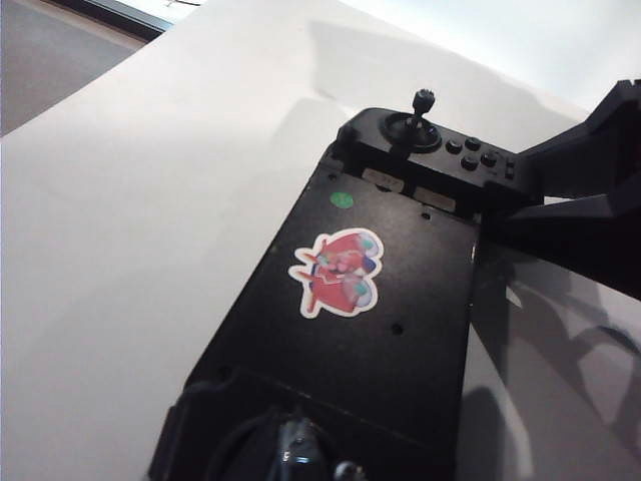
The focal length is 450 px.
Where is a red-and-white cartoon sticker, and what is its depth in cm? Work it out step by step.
Pixel: (340, 273)
Endpoints: (288, 274), (380, 271)
Size in pixels = √((380 − 288)² + (274 − 271)²) = 92 px
Real size ≈ 3.5 cm
Depth = focal length × real size ÷ size in pixels = 450 × 3.5 ÷ 92 = 17.1 cm
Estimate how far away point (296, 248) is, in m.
0.171
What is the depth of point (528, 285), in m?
0.235
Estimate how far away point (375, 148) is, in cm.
21.2
